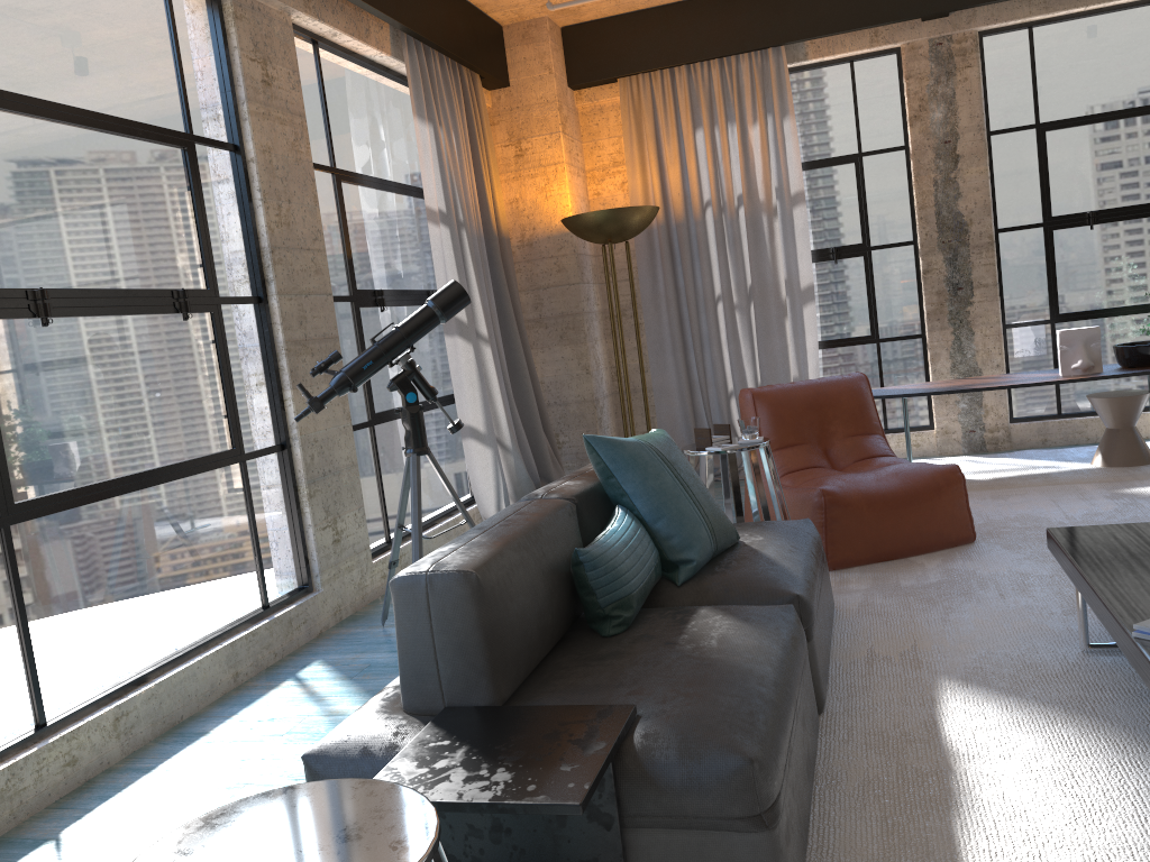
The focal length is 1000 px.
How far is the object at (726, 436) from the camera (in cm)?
402.2
